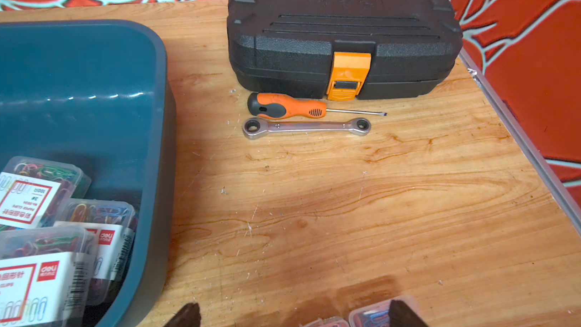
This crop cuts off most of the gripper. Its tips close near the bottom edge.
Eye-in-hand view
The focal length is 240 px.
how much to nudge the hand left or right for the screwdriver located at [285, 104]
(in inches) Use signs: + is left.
+0.5

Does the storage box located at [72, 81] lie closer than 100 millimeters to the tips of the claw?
No.

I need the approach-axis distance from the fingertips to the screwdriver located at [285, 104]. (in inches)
7.6

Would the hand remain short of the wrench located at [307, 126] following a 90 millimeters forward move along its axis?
Yes.

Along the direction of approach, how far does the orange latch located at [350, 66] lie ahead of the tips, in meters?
0.193

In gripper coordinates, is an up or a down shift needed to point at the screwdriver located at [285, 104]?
up

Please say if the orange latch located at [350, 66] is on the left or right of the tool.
right

